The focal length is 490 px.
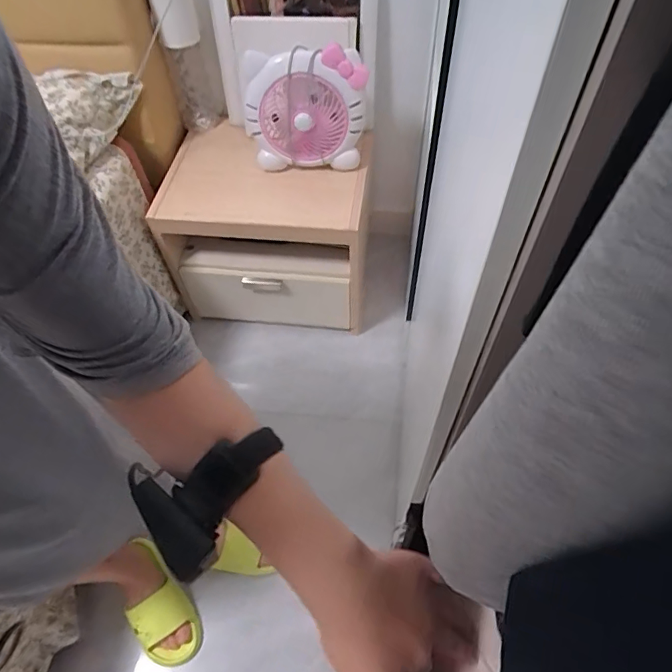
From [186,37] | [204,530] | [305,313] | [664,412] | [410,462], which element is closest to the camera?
[664,412]

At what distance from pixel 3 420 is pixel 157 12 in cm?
87.8

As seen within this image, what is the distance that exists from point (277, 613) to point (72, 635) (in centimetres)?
38.5

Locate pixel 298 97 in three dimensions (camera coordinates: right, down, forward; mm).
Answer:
(-76, -481, 984)

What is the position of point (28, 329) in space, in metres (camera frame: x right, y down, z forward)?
(-0.190, -0.004, 0.301)

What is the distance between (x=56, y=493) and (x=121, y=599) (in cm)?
46.2

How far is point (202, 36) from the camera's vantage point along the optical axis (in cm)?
109.2

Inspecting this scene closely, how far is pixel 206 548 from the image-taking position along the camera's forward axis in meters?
0.318

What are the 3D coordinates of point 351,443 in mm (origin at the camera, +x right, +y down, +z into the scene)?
(41, 280, 1275)

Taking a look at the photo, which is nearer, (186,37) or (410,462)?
(186,37)

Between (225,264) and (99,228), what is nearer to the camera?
(99,228)

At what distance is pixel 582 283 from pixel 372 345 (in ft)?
4.140

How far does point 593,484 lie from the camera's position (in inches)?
4.86

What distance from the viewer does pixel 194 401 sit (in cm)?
32.9

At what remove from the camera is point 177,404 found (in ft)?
1.077

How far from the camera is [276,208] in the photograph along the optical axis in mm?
1113

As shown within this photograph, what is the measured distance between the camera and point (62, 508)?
64.5cm

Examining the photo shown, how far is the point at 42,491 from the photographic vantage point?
1.999ft

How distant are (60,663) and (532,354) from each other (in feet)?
3.688

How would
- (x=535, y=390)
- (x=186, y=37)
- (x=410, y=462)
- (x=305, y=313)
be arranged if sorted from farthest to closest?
1. (x=305, y=313)
2. (x=410, y=462)
3. (x=186, y=37)
4. (x=535, y=390)

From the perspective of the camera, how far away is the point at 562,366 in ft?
0.371

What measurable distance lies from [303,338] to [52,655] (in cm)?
91.8

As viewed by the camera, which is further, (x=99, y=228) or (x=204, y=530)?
(x=204, y=530)
